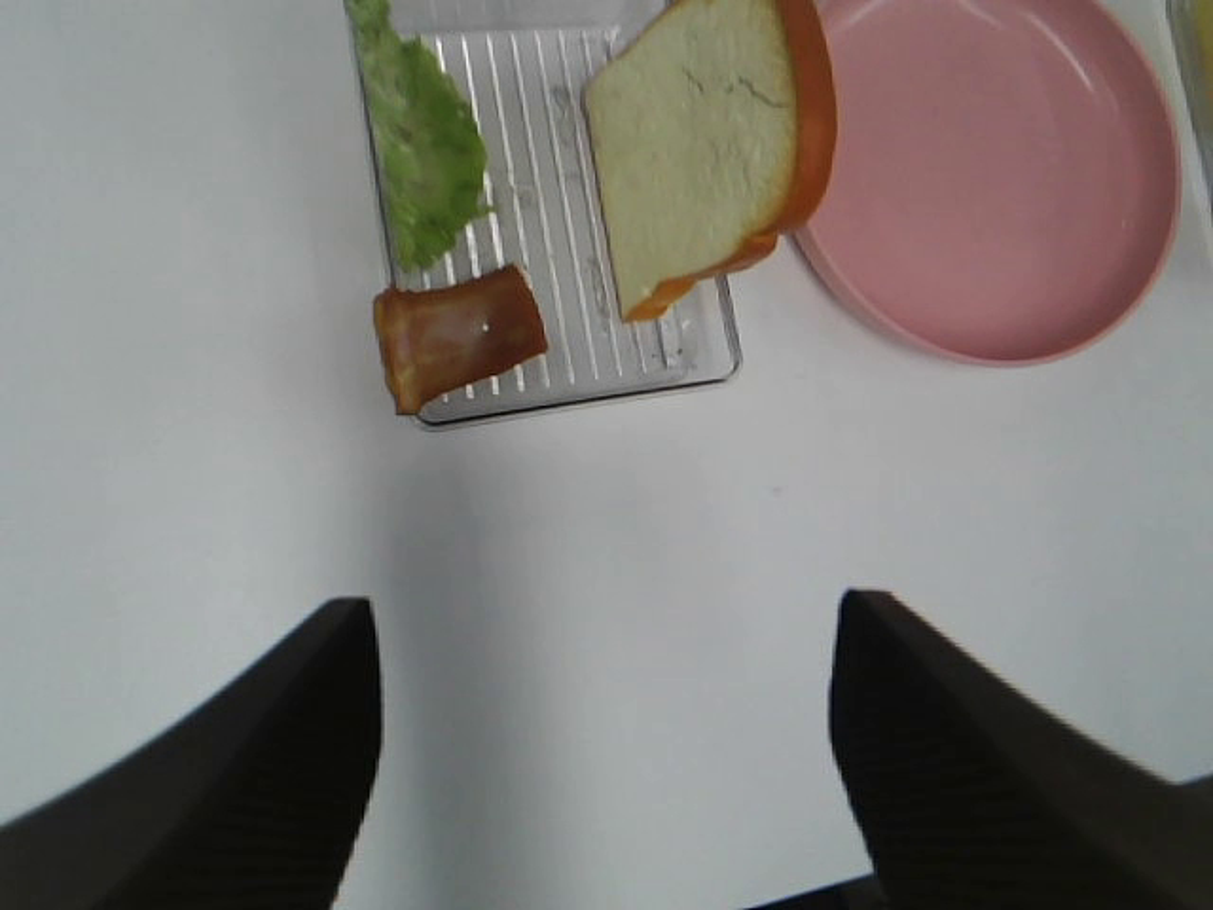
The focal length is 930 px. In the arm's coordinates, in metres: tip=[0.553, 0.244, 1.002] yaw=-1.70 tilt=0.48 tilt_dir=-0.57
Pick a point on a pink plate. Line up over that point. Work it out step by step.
Pink plate: at (992, 222)
Spot straight below the gripper: (442, 532)
Offset right in the picture ~ 0.264 m
Offset up in the picture ~ 0.152 m
Picture right, in the arm's axes = (cos(yaw), sin(yaw)) = (cos(-1.70), sin(-1.70)) = (-0.129, -0.992)
Picture up, in the arm's axes = (-sin(yaw), cos(yaw)) = (0.992, -0.129)
Move = offset right * picture right + offset up * picture up = 0.264 * (-0.129, -0.992) + 0.152 * (0.992, -0.129) = (0.117, -0.281) m
New position = tip + move = (0.553, 0.244) + (0.117, -0.281) = (0.670, -0.037) m
Length of the move = sqrt(0.117**2 + (-0.281)**2) = 0.304 m
Lined up before the move (within 0.02 m)? 0.304 >= 0.02, so no
